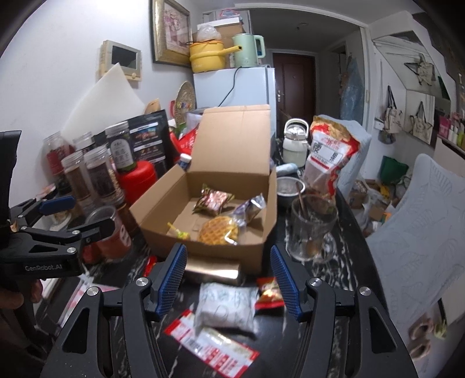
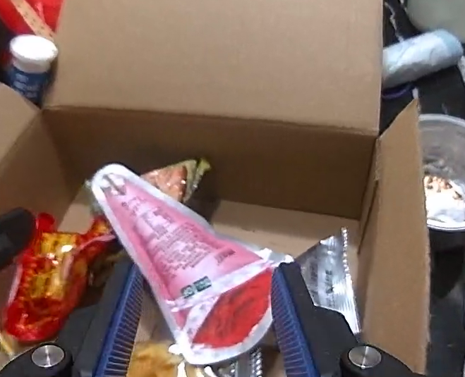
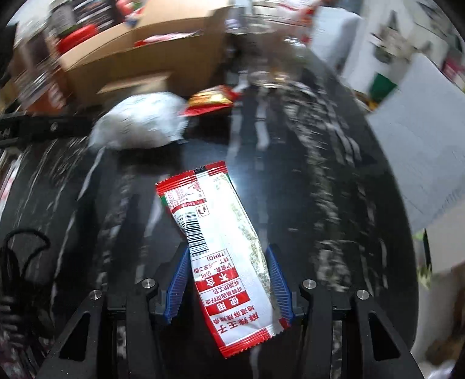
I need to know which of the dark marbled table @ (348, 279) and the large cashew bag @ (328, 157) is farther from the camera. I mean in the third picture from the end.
large cashew bag
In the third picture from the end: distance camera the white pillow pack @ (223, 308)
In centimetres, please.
21.9
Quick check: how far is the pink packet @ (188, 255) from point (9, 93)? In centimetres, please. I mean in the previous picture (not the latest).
17.4
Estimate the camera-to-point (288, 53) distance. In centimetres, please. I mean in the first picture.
265.0
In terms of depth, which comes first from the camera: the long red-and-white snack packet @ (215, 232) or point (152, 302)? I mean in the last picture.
point (152, 302)
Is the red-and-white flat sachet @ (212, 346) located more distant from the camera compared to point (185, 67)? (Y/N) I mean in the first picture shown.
N
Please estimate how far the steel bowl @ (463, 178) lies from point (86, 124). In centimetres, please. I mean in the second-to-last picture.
28.5
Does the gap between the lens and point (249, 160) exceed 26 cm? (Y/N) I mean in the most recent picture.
N
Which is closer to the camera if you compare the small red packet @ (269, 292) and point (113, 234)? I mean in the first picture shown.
small red packet @ (269, 292)
